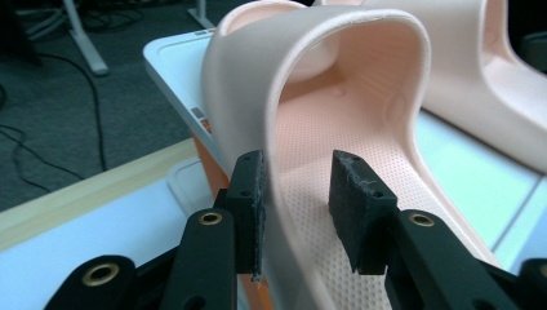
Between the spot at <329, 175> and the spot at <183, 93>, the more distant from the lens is the spot at <183, 93>.
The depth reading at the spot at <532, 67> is twenty-three centimetres.
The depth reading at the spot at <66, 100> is one hundred twenty-seven centimetres.
